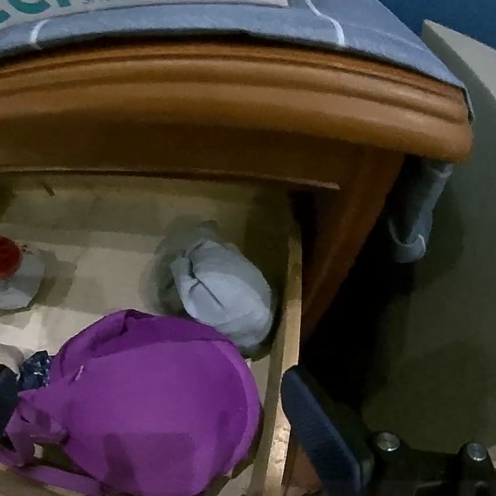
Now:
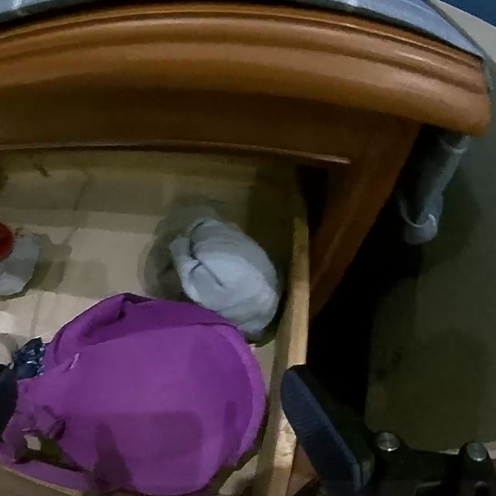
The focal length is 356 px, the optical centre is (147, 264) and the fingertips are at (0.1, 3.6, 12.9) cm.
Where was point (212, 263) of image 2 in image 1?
[210, 282]
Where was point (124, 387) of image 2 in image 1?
[127, 397]
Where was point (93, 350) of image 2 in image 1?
[97, 362]
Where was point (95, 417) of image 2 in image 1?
[99, 425]
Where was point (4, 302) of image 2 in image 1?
[10, 316]
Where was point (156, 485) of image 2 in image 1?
[156, 490]
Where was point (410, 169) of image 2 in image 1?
[397, 193]
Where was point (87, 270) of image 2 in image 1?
[91, 287]
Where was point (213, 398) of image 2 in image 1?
[211, 409]
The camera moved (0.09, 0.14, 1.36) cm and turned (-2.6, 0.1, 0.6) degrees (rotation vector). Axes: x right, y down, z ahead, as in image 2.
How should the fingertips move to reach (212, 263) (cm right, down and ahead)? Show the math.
In image 1: (210, 282)
Lens distortion: small
Without the rotation = (210, 282) rotated by (2.6, -0.1, -0.6) degrees = (209, 265)
Shift in x = 209 − 212 = -3 px, too small to triangulate
Depth by eye ≈ 20.3 cm
Right of the camera = (x − centre x) × depth ÷ focal length = (212 − 147) × 20.3 ÷ 356 = 3.7 cm
Down from the camera = (y − centre y) × depth ÷ focal length = (263 − 264) × 20.3 ÷ 356 = -0.1 cm
From the fingertips = (right, down, depth) − fingertips = (3.7, -0.1, 20.3) − (0.1, 3.6, 12.9) = (3.6, -3.7, 7.4) cm
Between the fingers? no
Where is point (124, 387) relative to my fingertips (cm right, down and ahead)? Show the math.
In image 1: (127, 397)
Lens distortion: small
Without the rotation = (127, 397) rotated by (2.6, -0.1, -0.6) degrees = (128, 379)
Shift in y = 379 − 387 = -8 px, too small to triangulate
Depth by eye ≈ 18.9 cm
Right of the camera ≈ -1.3 cm
Down from the camera ≈ 6.8 cm
From the fingertips = (right, down, depth) − fingertips = (-1.3, 6.8, 18.9) − (0.1, 3.6, 12.9) = (-1.4, 3.2, 6.0) cm
Between the fingers? no
